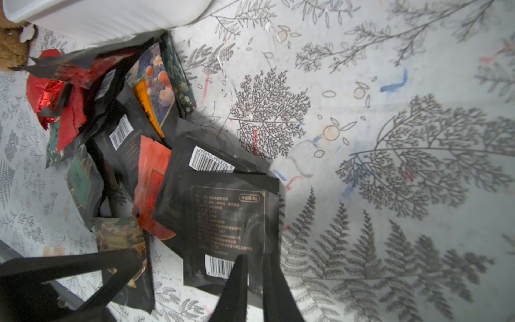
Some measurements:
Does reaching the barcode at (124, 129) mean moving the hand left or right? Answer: left
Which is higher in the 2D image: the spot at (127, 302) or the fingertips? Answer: the fingertips
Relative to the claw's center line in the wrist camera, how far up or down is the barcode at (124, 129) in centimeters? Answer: 3.8 cm up
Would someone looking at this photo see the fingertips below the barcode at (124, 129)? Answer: yes
